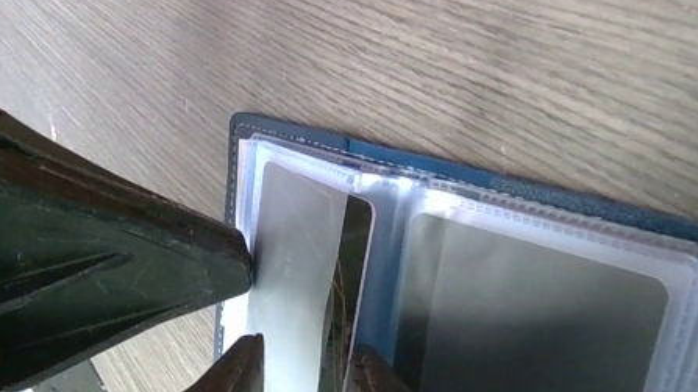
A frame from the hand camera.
The card holder near <684, 311> is located 82 millimeters from the end effector's fingertips.
